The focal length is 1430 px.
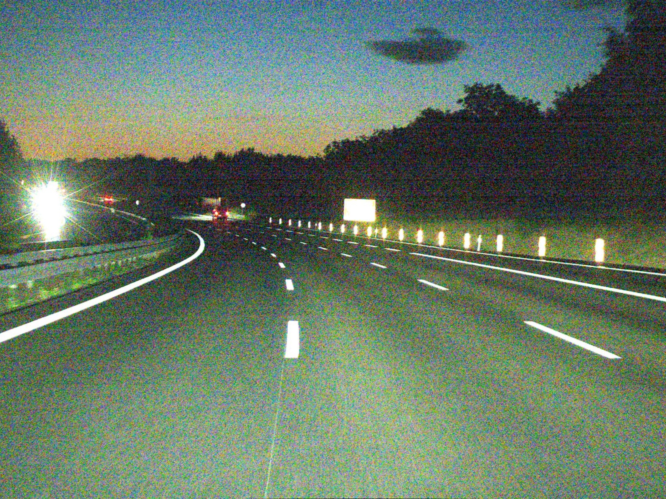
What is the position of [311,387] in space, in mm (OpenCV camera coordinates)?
(-208, 1308, 13616)

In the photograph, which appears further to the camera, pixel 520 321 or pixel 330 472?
pixel 520 321

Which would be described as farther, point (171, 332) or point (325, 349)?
point (171, 332)

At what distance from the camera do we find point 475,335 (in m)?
20.0

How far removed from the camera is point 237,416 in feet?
37.9

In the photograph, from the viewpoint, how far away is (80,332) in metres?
20.5

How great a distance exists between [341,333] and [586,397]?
7660 millimetres

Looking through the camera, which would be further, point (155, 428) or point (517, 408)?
point (517, 408)

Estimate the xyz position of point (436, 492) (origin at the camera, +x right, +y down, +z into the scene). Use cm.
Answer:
(60, 140, 829)

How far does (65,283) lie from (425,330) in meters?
14.1

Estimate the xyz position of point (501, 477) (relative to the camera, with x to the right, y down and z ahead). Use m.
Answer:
(1.05, 1.41, 8.88)

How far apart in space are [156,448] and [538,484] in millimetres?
2764

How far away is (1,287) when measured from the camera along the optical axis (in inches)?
971

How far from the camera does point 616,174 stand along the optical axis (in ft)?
234

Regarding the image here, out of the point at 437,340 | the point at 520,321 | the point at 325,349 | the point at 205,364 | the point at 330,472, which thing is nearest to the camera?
the point at 330,472

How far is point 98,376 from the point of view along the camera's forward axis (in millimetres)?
14441

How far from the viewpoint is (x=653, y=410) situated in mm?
12102

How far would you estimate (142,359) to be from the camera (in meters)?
16.4

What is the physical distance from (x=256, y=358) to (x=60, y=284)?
54.3ft

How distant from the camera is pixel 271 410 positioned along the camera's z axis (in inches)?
470

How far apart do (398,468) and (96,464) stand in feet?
6.32

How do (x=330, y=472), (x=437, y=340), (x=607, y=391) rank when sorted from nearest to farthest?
(x=330, y=472)
(x=607, y=391)
(x=437, y=340)

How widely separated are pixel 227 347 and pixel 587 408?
22.5ft
